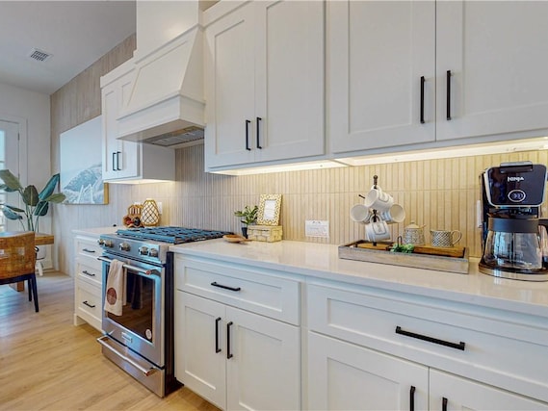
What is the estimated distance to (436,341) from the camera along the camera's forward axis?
2.90 feet

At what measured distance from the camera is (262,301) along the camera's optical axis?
1.29 m

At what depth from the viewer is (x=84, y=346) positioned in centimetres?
228

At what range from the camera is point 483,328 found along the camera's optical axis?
823mm

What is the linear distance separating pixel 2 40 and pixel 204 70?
3091mm

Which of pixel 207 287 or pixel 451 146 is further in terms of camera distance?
pixel 207 287

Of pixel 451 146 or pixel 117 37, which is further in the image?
pixel 117 37

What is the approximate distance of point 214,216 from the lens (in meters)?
2.32

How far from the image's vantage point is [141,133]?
2022 millimetres

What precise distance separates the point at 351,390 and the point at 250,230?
3.63 feet

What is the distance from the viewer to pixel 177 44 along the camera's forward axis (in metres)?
1.85

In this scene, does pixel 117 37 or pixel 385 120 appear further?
pixel 117 37

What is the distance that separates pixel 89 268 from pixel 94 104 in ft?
7.74

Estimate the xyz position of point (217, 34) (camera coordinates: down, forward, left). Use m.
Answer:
(-1.07, 1.73, 0.35)

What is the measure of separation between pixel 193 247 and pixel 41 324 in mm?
2265

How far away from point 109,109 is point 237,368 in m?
2.49

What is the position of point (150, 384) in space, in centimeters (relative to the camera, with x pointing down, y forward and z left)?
(112, 174, 77)

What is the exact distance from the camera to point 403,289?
3.01ft

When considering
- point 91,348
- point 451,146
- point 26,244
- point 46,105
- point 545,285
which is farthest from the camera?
point 46,105

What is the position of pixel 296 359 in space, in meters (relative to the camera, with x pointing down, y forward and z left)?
(0.65, 1.18, -0.09)

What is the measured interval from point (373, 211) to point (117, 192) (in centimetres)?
306

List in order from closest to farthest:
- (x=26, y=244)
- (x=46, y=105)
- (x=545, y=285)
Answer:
(x=545, y=285) → (x=26, y=244) → (x=46, y=105)

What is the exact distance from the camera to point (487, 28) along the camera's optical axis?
3.24 feet
